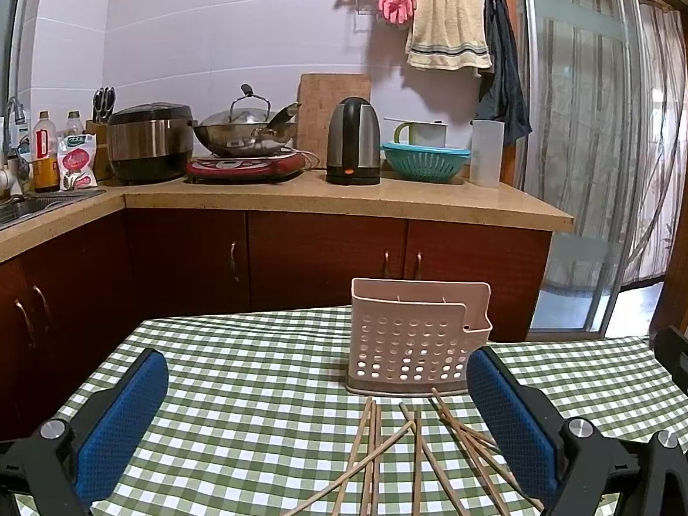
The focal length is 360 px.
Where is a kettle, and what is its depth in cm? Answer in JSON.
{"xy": [353, 162], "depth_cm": 91.2}
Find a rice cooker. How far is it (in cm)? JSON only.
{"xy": [147, 138], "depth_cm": 93.9}
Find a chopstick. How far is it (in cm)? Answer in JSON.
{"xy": [336, 509], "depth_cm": 28.7}
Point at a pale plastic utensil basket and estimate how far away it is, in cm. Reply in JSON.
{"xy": [414, 331], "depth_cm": 42.4}
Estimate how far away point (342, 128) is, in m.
0.88
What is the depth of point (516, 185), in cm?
134.2
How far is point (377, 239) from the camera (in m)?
0.81
